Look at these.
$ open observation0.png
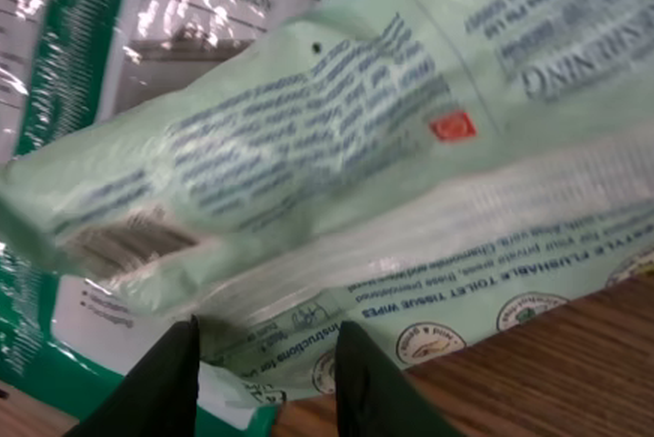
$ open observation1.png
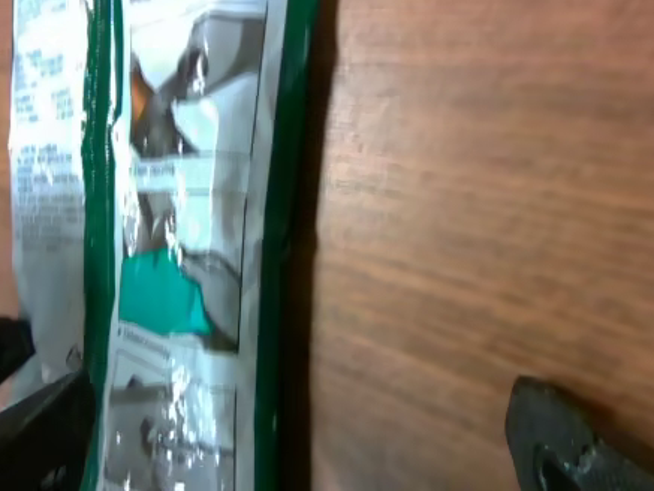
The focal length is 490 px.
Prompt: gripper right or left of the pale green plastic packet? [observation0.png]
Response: left

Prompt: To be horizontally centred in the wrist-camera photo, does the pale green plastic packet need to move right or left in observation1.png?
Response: right

